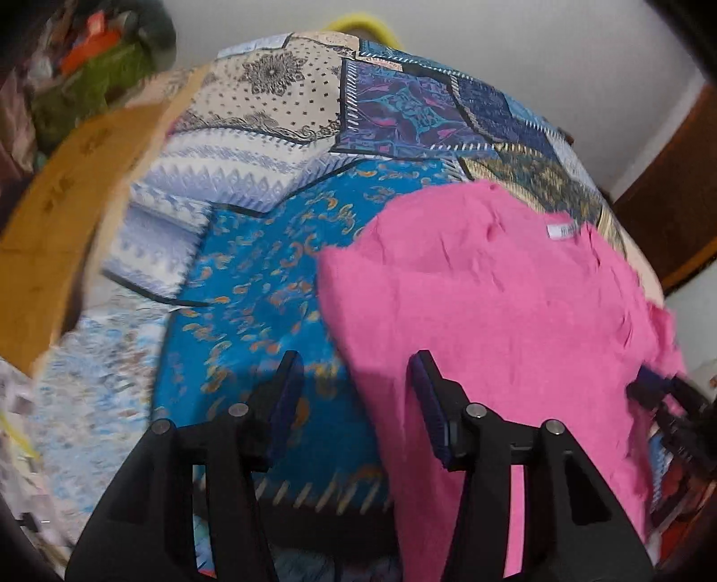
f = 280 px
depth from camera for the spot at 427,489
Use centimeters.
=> 8.3 centimetres
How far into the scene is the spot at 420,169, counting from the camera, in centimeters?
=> 20.6 centimetres
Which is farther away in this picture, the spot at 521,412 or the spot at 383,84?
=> the spot at 383,84
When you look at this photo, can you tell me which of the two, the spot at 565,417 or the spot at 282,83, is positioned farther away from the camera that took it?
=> the spot at 282,83
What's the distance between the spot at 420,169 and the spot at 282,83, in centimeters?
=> 27.6 centimetres
